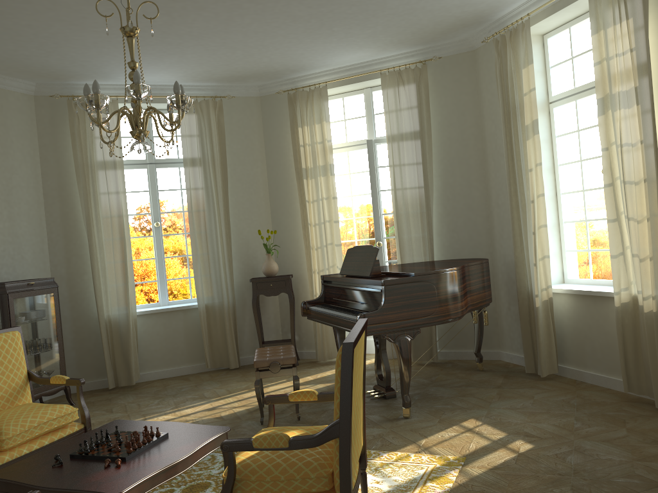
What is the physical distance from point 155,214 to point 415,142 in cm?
340

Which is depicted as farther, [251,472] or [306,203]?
[306,203]

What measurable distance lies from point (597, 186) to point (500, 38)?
5.71 ft

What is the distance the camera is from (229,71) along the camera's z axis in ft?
22.0

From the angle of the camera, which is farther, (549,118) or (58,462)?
(549,118)

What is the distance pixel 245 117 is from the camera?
7460 millimetres

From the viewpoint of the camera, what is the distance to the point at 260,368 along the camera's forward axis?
483cm

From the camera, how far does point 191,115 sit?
23.1ft

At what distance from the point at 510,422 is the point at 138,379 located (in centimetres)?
436

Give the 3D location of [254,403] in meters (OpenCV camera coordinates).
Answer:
(-0.73, 1.53, 5.53)

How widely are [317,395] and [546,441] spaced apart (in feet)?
6.12

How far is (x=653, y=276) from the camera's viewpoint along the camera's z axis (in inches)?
168

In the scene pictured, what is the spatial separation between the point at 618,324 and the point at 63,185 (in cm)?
599

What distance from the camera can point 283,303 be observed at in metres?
7.54

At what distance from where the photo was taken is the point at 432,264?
18.8 ft

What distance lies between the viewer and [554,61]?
569cm

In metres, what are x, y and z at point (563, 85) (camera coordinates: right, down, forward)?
(2.31, -1.59, 5.61)

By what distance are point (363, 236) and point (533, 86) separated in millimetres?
2863

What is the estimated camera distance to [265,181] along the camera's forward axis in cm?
754

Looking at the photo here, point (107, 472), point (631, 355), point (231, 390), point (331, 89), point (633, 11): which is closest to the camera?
point (107, 472)

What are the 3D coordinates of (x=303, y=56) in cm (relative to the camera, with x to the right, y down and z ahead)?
(-29, -214, 642)

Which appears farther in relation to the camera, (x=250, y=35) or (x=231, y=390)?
(x=231, y=390)

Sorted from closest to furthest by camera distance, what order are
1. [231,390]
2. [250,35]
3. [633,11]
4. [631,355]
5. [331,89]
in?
1. [633,11]
2. [631,355]
3. [250,35]
4. [231,390]
5. [331,89]
